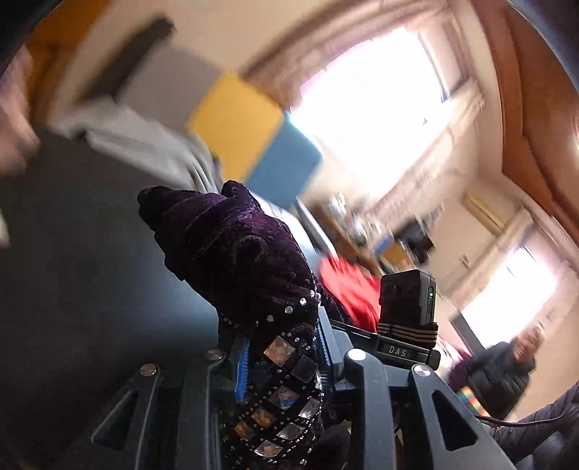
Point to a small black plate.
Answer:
[398,350]

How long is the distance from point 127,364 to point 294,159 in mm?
1177

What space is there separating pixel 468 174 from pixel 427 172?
1.48 metres

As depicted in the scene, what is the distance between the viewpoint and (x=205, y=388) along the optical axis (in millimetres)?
58

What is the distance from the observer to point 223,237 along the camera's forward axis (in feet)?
0.35

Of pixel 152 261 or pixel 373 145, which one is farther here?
pixel 373 145

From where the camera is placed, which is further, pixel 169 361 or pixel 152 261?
pixel 152 261

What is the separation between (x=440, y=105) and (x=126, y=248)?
102.90 inches

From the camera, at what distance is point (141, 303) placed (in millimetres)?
217

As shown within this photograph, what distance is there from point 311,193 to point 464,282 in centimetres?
258.3

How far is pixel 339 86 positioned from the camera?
3.898 ft

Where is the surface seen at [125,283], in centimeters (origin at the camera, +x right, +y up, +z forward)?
(-19.3, -4.0, 21.7)

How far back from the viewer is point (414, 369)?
64 millimetres

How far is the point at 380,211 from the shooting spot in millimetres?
1835

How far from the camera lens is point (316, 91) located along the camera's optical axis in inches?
46.25

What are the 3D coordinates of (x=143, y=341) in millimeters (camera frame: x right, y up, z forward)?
(-150, -96, 186)

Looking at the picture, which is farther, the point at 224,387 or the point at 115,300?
the point at 115,300

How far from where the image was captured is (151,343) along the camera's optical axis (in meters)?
0.19
